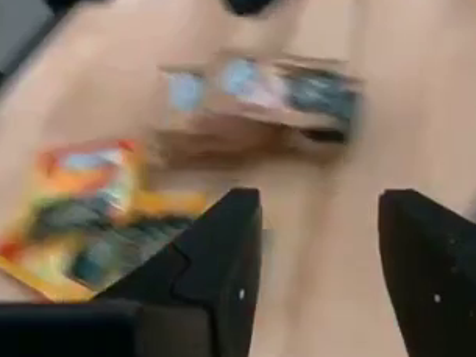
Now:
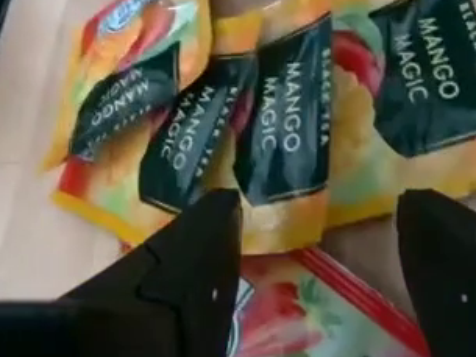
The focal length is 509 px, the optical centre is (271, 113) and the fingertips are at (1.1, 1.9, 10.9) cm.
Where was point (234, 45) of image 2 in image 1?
[149, 212]
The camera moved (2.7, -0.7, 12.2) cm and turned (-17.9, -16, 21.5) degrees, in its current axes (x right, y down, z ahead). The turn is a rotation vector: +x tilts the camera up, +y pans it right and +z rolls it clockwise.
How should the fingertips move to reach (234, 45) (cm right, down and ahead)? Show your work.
In image 1: (149, 212)
Lens distortion: small
Corrected for the turn = (149, 212) rotated by (17.9, 16, -21.5) degrees = (306, 64)
Shift in x = 306 − 234 = 72 px
Pixels from centre = 306 − 271 = 35 px
Depth = (focal length × move right − pixels from centre × move ahead) / shift = (509 × 2.7 − 35 × 12.2) / 72 = (1374.3 − 427) / 72 = 947.3 / 72 = 13.2 cm
Right of the camera = (x − centre x) × depth / focal length = (234 − 271) × 13.2 / 509 = -1.0 cm
Down from the camera = (y − centre y) × depth / focal length = (45 − 113) × 13.2 / 509 = -1.8 cm
From the fingertips = (right, down, depth) − fingertips = (-1.0, -1.8, 13.2) − (1.1, 1.9, 10.9) = (-2.1, -3.7, 2.3) cm
Is that point where the fingertips would close? no
